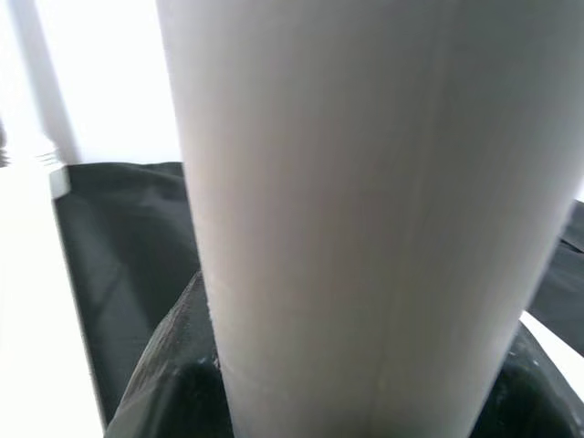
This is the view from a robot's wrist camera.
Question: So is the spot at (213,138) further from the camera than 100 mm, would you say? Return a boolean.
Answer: False

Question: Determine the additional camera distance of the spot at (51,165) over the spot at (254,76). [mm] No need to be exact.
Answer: 396 mm.

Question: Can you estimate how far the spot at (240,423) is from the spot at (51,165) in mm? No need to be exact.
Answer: 476 mm.

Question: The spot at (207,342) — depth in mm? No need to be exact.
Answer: 61 mm.

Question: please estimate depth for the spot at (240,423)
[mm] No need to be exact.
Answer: 63 mm.

